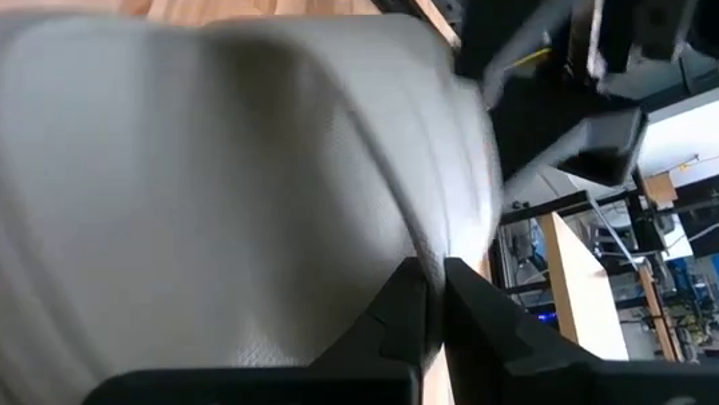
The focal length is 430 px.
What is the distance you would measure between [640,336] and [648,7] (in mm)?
3579

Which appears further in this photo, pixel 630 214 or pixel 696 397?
pixel 630 214

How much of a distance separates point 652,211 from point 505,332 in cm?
340.7

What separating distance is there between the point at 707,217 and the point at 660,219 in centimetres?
26.9

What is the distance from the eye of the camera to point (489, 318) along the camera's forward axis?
0.07 meters

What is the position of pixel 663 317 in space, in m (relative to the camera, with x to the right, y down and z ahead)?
(1.950, 0.739, 2.606)

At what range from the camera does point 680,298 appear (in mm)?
2939

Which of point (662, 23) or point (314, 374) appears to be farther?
point (662, 23)

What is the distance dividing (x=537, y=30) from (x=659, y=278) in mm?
3663

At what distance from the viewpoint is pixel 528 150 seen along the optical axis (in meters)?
0.15

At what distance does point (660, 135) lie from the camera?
4626 millimetres

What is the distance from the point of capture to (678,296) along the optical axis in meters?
2.98

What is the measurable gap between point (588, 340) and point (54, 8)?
1.359 feet

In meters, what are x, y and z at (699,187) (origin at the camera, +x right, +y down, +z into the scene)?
(2.338, -0.101, 2.773)

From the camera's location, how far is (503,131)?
0.15 m

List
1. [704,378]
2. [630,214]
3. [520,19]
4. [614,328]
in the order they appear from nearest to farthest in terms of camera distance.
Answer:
[704,378]
[520,19]
[614,328]
[630,214]

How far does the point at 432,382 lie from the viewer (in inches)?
15.91

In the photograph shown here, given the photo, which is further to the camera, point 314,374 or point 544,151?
point 544,151

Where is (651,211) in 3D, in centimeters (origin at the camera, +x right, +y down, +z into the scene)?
(202.6, 6.6, 283.3)

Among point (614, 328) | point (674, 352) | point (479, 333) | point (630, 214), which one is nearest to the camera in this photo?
point (479, 333)

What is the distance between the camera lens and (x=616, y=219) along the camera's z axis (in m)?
3.44

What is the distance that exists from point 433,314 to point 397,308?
0.050 feet

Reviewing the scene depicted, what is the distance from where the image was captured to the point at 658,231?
2817 mm
